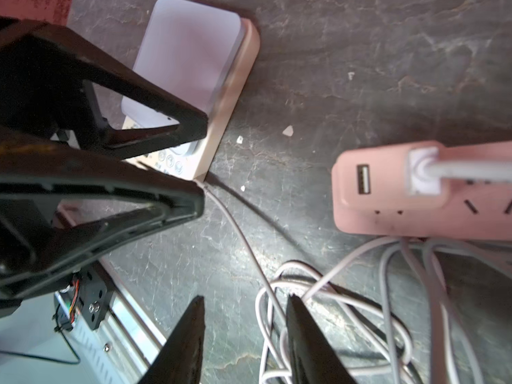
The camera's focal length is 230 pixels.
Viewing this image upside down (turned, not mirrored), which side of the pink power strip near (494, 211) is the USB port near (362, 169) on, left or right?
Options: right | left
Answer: right
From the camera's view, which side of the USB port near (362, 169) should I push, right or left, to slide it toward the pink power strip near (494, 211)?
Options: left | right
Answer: left
